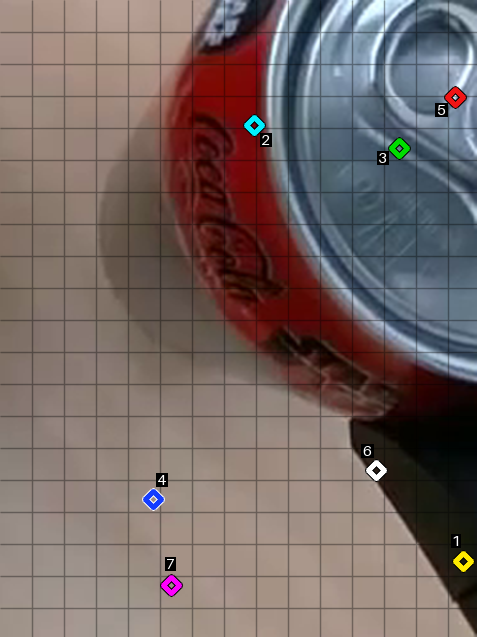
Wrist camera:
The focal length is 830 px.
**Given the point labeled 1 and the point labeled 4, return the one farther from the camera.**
point labeled 4

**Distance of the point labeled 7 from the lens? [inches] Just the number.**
8.1

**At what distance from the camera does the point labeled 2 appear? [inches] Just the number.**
3.1

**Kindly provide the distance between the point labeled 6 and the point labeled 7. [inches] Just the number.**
4.7

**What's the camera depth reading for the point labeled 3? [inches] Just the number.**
3.1

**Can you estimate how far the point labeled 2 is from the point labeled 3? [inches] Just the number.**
0.6

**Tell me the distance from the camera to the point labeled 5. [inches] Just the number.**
3.2

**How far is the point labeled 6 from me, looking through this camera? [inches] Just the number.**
3.9

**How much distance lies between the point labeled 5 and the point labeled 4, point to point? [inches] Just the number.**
5.6

